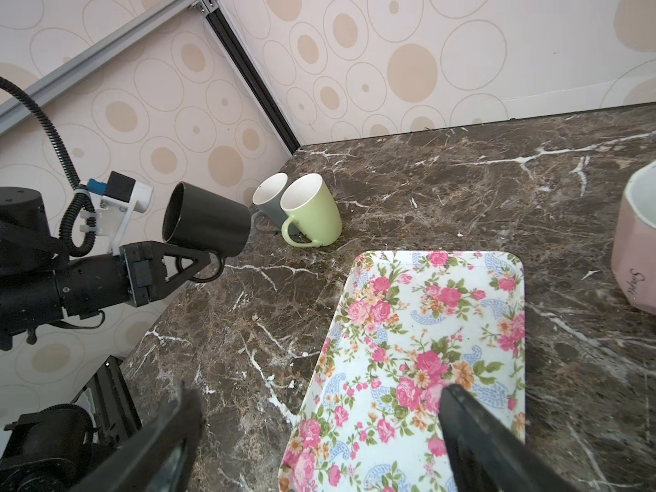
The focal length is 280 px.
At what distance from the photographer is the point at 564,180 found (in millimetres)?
358

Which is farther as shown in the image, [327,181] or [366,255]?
[327,181]

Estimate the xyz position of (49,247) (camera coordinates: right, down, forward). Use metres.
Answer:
(-0.254, 0.001, 0.245)

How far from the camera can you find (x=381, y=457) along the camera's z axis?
0.268 metres

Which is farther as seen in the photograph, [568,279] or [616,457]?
[568,279]

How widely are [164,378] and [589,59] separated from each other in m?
0.832

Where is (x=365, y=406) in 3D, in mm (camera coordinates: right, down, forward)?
(40, 165, 304)

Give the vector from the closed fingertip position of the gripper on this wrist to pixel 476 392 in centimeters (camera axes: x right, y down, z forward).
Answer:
(14.3, 8.1, 16.9)

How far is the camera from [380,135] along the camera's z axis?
696 millimetres

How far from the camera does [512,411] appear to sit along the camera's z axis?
0.793 feet

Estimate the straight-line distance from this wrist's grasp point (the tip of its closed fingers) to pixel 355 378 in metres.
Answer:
0.255

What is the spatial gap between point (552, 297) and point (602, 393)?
0.085 metres

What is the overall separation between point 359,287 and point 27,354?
67.4cm

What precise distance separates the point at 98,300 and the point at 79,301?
0.050ft

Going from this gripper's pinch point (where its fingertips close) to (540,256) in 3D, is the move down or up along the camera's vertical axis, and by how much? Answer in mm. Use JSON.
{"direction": "up", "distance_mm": 38}

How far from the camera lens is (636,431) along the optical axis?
208mm

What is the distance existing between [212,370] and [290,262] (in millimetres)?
215

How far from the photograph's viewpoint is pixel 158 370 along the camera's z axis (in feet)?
1.715

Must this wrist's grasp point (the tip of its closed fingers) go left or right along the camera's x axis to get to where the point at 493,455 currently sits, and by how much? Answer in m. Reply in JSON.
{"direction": "right", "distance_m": 0.042}

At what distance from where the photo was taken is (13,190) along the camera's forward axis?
0.243m

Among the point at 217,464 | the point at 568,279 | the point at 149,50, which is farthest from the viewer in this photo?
the point at 149,50

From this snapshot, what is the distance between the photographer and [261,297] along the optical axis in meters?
0.504

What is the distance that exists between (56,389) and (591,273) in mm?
935

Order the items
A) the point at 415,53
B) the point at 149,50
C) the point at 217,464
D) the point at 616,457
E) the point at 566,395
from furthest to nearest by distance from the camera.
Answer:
the point at 149,50 > the point at 415,53 > the point at 217,464 > the point at 566,395 > the point at 616,457

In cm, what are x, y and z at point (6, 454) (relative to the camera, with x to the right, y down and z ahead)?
(-36.0, 21.9, 30.2)

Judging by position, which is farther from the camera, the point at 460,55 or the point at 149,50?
the point at 149,50

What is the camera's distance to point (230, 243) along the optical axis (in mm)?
384
